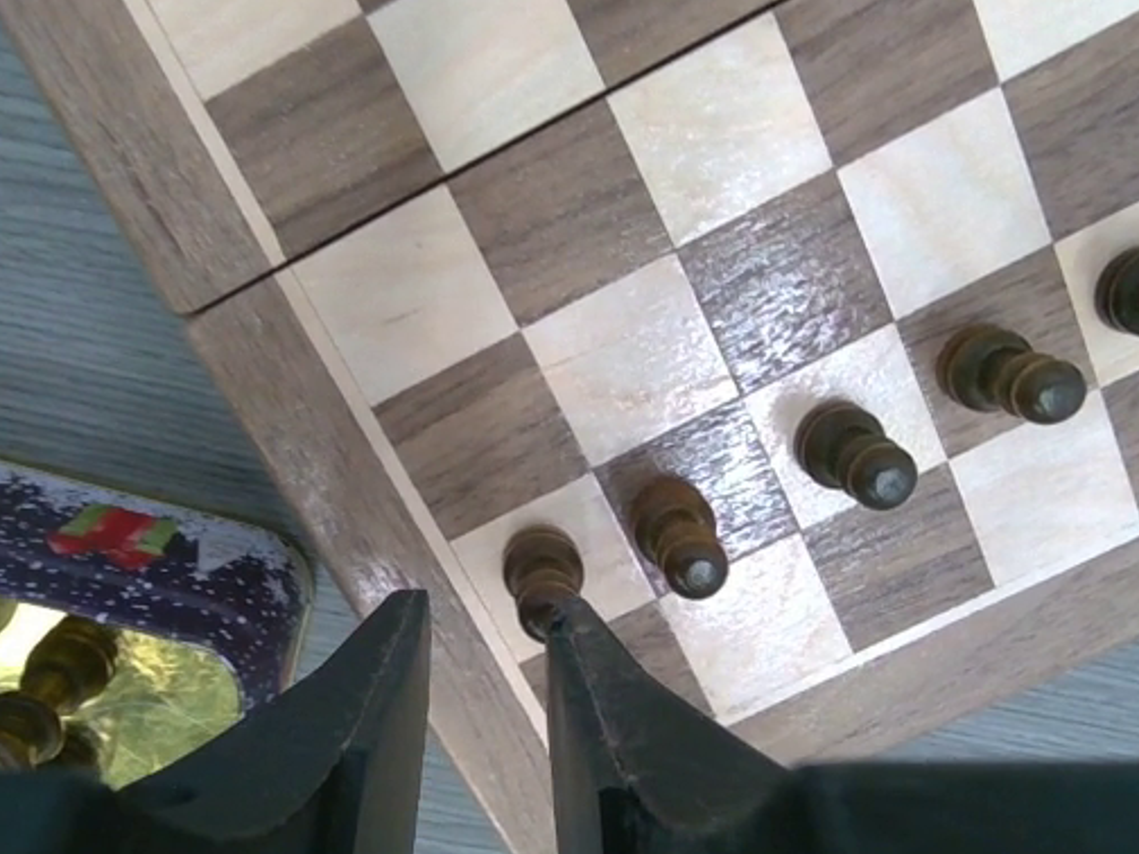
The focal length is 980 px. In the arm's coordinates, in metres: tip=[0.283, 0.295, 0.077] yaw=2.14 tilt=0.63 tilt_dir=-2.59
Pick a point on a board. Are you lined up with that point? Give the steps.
Board: at (731, 170)
Spot straight below the gripper: (481, 542)
Gap right in the image ≈ 0.043 m
Gap up in the image ≈ 0.067 m
Image right, in the arm's axes = (cos(yaw), sin(yaw)) = (cos(2.14), sin(2.14)) = (-0.539, 0.842)
Image up, in the arm's axes = (-sin(yaw), cos(yaw)) = (-0.842, -0.539)
Move = gap right * image right + gap up * image up = 0.043 * (-0.539, 0.842) + 0.067 * (-0.842, -0.539) = (-0.080, 0.000) m
Target = tip + move = (0.283, 0.295) + (-0.080, 0.000) = (0.203, 0.295) m
Distance to move = sqrt((-0.080)^2 + 0.000^2) = 0.080 m
Lined up (within 0.02 m)? 0.080 >= 0.02, so no
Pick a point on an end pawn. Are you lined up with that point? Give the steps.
End pawn: at (543, 565)
Spot straight below the gripper: (481, 542)
Gap right in the image ≈ 0.011 m
Gap up in the image ≈ -0.002 m
Image right, in the arm's axes = (cos(yaw), sin(yaw)) = (cos(2.14), sin(2.14)) = (-0.539, 0.842)
Image up, in the arm's axes = (-sin(yaw), cos(yaw)) = (-0.842, -0.539)
Move = gap right * image right + gap up * image up = 0.011 * (-0.539, 0.842) + (-0.002) * (-0.842, -0.539) = (-0.004, 0.010) m
Target = tip + move = (0.283, 0.295) + (-0.004, 0.010) = (0.279, 0.305) m
Distance to move = sqrt((-0.004)^2 + 0.010^2) = 0.011 m
Lined up (within 0.02 m)? 0.011 < 0.02, so yes
